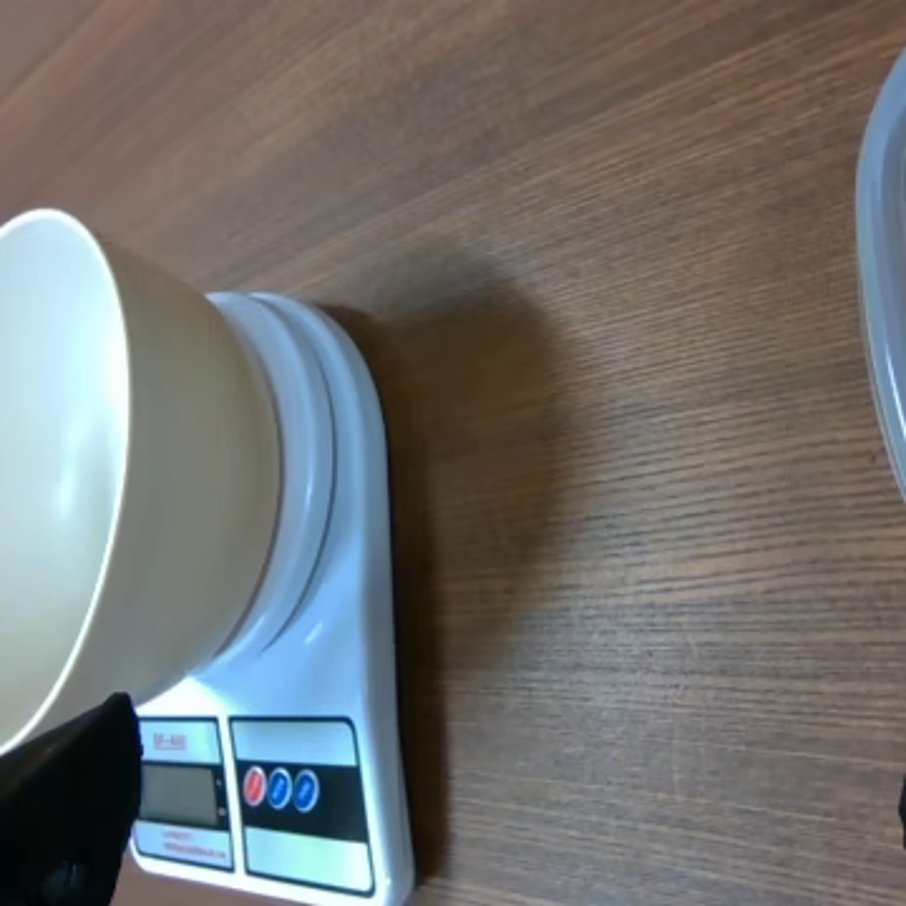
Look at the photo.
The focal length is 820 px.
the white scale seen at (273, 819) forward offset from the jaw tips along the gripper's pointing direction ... 12.8cm
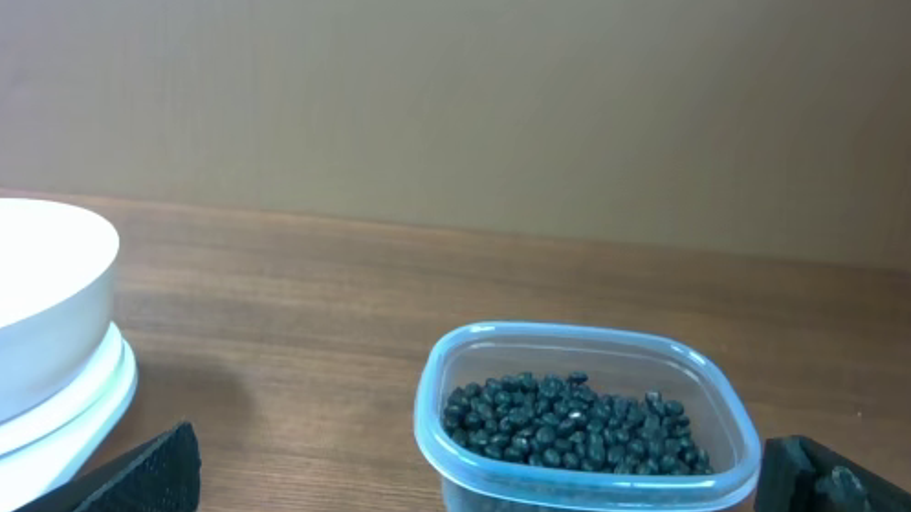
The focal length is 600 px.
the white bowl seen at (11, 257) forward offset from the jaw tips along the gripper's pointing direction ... 24.7cm
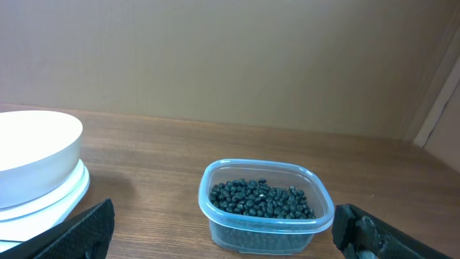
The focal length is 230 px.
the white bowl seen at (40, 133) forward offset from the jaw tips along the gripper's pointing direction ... 24.7cm
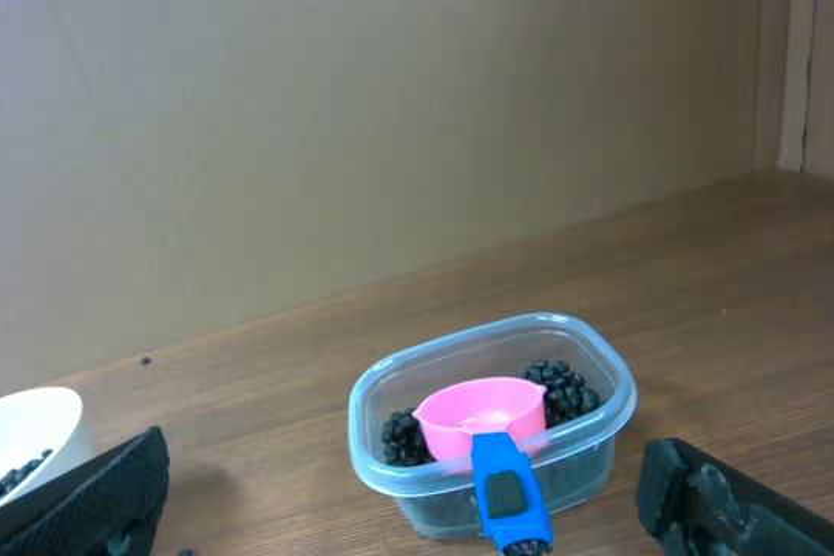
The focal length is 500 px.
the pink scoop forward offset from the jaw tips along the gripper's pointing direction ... 18.7cm
